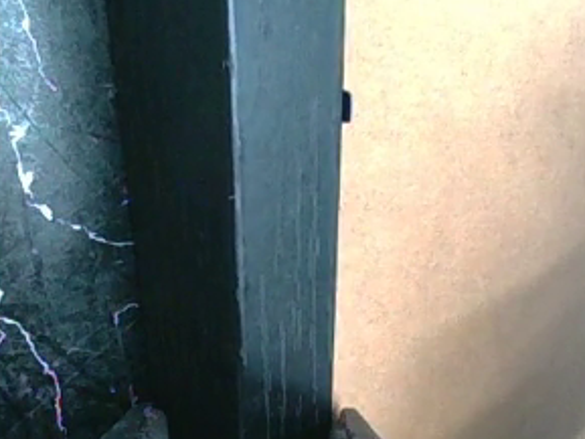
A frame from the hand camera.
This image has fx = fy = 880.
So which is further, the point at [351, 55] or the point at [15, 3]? point at [351, 55]
